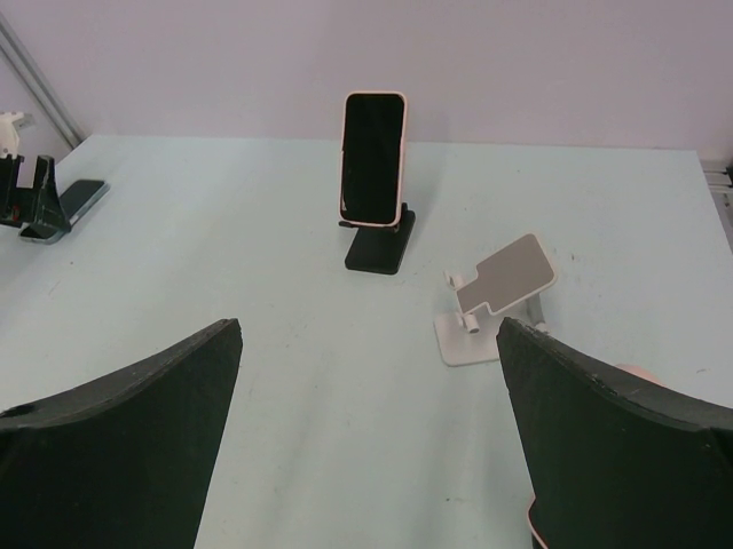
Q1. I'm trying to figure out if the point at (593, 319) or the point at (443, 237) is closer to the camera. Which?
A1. the point at (593, 319)

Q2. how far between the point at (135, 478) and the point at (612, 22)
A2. ~0.668 metres

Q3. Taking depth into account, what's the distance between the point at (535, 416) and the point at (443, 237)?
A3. ~0.481 metres

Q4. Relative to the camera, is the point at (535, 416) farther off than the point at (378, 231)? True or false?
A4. false

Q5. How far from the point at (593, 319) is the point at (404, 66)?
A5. ~0.435 metres

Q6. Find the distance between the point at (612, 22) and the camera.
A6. ~0.541 metres

